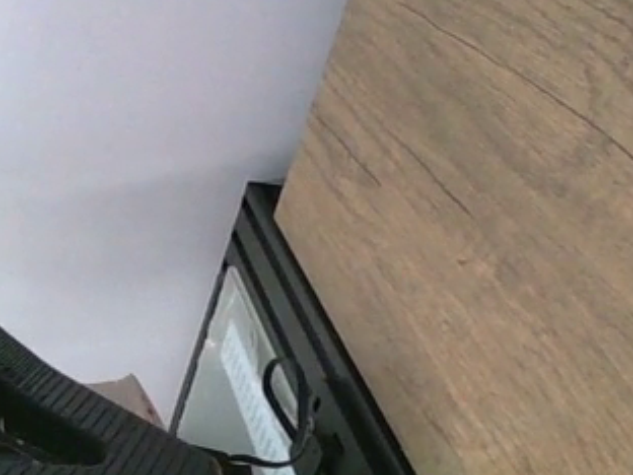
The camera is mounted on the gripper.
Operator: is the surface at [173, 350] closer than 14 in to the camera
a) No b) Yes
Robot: a)
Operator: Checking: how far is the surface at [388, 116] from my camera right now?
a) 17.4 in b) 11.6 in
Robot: a)
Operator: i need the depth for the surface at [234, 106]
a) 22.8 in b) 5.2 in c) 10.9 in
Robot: a)
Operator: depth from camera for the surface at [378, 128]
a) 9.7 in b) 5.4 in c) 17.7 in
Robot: c)
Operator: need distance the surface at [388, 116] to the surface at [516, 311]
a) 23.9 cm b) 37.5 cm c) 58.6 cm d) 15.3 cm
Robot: d)
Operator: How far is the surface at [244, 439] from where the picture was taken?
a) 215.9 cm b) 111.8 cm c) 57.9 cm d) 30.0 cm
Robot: c)
